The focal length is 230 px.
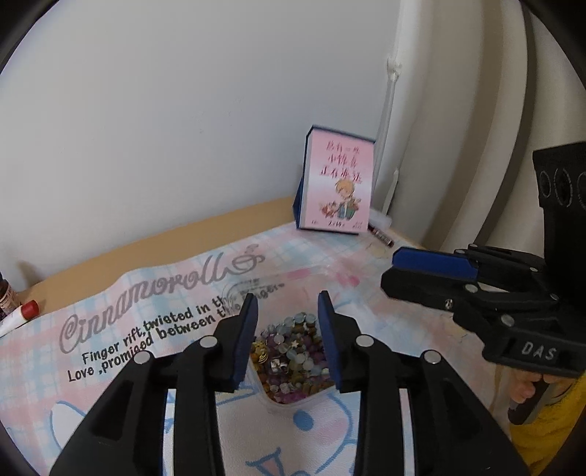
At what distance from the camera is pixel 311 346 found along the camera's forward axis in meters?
0.170

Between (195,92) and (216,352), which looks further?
(195,92)

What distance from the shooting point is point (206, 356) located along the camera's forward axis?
2.64 inches

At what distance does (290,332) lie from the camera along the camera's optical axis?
0.174 metres

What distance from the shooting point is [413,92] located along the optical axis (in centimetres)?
43.6

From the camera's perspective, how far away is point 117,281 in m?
0.201

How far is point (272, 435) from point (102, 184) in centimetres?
33.0

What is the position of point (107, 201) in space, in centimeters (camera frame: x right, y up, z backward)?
(-24.4, 5.9, -22.3)

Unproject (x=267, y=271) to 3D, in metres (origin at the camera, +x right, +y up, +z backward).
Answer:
(-0.027, -0.031, -0.270)

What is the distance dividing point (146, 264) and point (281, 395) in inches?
8.63

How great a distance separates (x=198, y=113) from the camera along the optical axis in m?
0.252

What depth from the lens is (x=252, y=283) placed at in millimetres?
250

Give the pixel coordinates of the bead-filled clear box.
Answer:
(293, 359)

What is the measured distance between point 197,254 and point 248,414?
201 millimetres

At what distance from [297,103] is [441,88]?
1.277 ft

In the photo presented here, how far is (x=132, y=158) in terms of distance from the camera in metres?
0.223

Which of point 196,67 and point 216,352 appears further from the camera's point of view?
point 196,67
